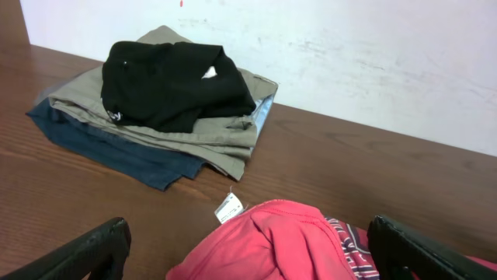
Could you estimate how far the white neck tag seen at [230, 209] is from the camera (meters)? Just the number. -> 0.309
can u tell if the red fabric seen at [276, 243] is left or right of gripper -> right
What is the up/down distance the TCP must travel in the tool frame to align with the red fabric seen at [276, 243] (meters)? Just the number. Count down as positive. -> +0.119
Project the fingertip-to-cloth seen at [156, 166] vector onto the approach axis: how long is it (meters)? Just the number. -> 0.206
Which way is the white neck tag seen at [230, 209] from the fingertips, left or right, and how far (meters)? Just the number. Use signs: + is right. -> -0.025
